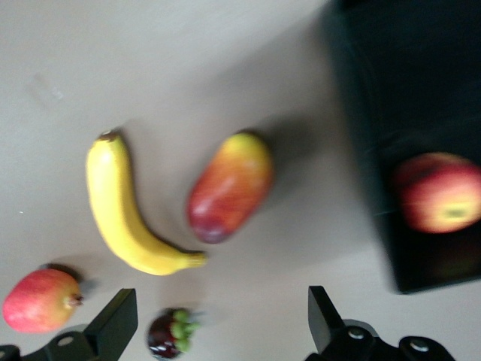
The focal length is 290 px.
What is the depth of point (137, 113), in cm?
28.4
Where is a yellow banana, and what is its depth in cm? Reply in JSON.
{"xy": [124, 210], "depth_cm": 31.0}
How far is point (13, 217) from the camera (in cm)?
35.9
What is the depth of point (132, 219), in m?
0.327
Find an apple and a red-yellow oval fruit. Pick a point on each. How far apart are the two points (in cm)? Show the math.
Apple: at (440, 192), depth: about 24.1 cm
Red-yellow oval fruit: at (229, 189), depth: about 25.8 cm
Gap across the image: about 17.7 cm
Depth gap = 25.8 - 24.1 = 1.7 cm
Straight-line distance = sqrt(gap across the image^2 + depth gap^2) = sqrt(17.7^2 + 1.7^2) = 17.8 cm
